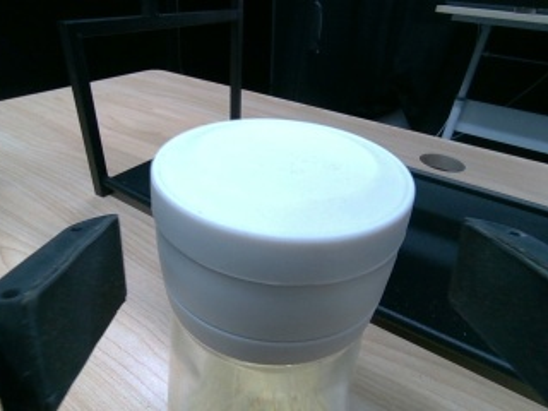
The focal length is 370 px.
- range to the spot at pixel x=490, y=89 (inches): 59.3
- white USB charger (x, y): not in the image
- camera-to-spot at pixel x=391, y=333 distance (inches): 8.6
